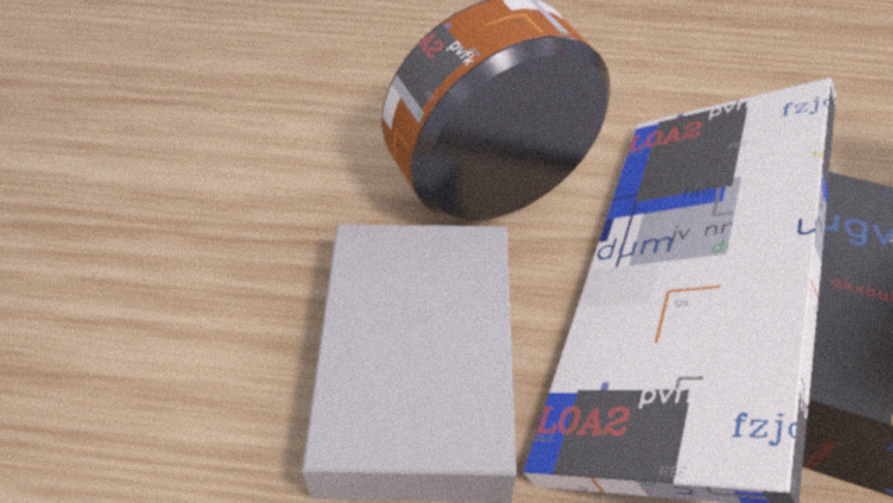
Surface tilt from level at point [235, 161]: 0 deg
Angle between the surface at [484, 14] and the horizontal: 5 deg
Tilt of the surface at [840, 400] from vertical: 89 deg
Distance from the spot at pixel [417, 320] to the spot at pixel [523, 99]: 8.5 cm
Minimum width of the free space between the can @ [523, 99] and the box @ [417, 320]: 0.8 cm
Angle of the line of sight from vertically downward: 38 deg
